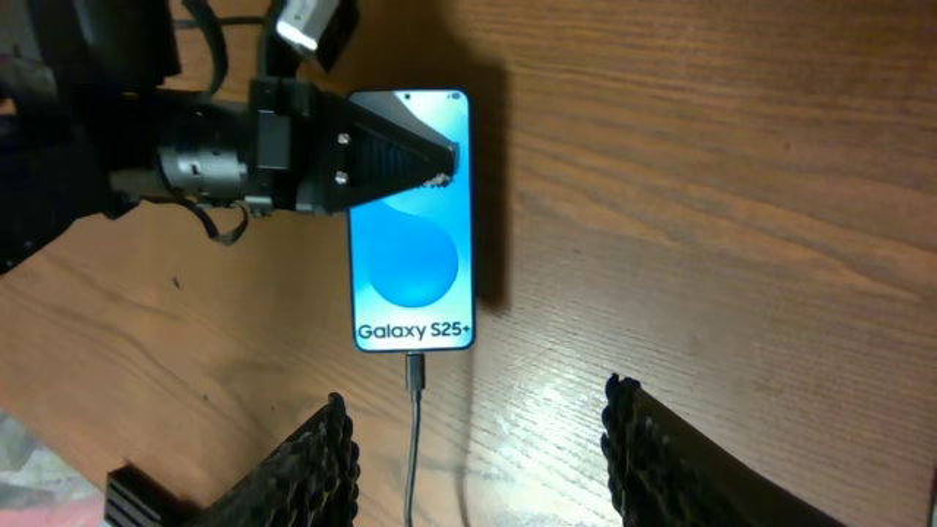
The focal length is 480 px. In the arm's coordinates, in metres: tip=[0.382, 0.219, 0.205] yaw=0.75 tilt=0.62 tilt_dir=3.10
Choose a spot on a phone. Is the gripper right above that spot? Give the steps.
Phone: at (407, 227)
Where the gripper would land: (622, 320)
Error right in the picture ≈ -0.112 m
Error up in the picture ≈ 0.054 m
Picture right, in the arm's axes = (cos(yaw), sin(yaw)) = (cos(0.75), sin(0.75)) = (0.732, 0.682)
Picture up, in the arm's axes = (-sin(yaw), cos(yaw)) = (-0.682, 0.732)
Move = error right × picture right + error up × picture up = -0.112 × (0.732, 0.682) + 0.054 × (-0.682, 0.732) = (-0.119, -0.037) m
Goal = tip + move = (0.382, 0.219) + (-0.119, -0.037) = (0.263, 0.182) m
Length of the move = √((-0.119)² + (-0.037)²) = 0.125 m
Lined up (within 0.02 m)? 0.125 ≥ 0.02, so no
